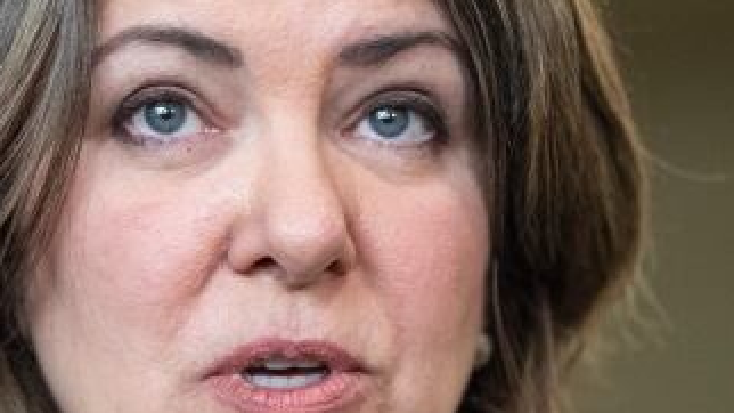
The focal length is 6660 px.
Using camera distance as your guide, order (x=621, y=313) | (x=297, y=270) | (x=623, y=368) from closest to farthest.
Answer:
(x=297, y=270), (x=621, y=313), (x=623, y=368)

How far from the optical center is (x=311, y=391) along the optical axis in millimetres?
4367

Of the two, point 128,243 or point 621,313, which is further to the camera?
point 621,313

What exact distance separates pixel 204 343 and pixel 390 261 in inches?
6.5

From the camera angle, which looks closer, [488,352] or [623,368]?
[488,352]

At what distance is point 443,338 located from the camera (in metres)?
4.54

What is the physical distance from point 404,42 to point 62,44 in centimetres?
24

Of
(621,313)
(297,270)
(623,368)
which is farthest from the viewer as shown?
(623,368)

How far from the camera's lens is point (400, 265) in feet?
14.6

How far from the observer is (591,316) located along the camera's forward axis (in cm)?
498

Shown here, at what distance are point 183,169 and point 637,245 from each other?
71 centimetres

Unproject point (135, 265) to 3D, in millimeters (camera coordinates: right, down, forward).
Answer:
(-152, 39, 4369)

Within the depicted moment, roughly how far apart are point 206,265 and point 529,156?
40cm

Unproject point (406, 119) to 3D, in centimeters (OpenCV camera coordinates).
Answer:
(3, -6, 454)

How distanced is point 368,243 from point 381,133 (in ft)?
0.35

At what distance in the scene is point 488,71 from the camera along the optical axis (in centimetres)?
462

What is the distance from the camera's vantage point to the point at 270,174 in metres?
4.34

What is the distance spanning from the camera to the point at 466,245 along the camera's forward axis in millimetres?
4580

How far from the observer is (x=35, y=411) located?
4.62 m

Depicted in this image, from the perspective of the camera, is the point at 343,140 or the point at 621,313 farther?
the point at 621,313

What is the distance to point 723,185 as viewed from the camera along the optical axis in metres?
17.8

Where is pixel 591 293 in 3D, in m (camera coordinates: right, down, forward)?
(0.17, 0.06, 4.94)

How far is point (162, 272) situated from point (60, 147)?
0.46 feet
